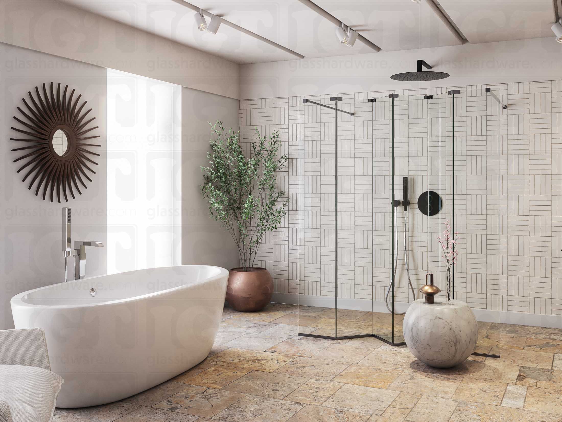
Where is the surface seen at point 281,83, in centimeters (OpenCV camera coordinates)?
(0, -144, 567)

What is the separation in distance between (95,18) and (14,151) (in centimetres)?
129

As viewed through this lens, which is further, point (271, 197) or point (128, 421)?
point (271, 197)

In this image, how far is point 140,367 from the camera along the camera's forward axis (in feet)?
9.87

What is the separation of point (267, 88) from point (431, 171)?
8.38 feet

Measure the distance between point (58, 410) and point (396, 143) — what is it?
2.95 metres

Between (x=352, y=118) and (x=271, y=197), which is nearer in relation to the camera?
(x=352, y=118)

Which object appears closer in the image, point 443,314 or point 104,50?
point 443,314

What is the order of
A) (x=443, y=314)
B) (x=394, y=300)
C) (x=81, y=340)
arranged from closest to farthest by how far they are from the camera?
1. (x=81, y=340)
2. (x=443, y=314)
3. (x=394, y=300)

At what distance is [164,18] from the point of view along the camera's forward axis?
407cm

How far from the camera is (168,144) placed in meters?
5.00

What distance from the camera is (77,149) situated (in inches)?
152

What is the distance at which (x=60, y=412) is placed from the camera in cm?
281

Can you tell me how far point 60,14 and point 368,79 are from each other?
9.78 ft

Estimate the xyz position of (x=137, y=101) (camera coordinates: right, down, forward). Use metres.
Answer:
(-1.38, -1.05, 4.82)

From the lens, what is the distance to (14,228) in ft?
11.2

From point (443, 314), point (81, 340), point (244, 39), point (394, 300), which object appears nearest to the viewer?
point (81, 340)

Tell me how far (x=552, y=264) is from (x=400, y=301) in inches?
66.3

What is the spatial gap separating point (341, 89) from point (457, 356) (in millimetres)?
3093

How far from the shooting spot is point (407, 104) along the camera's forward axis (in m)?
3.89

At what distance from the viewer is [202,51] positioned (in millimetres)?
5160

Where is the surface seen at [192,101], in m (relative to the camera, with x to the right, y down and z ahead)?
(-0.90, -1.12, 5.12)

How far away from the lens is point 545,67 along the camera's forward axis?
4570 mm
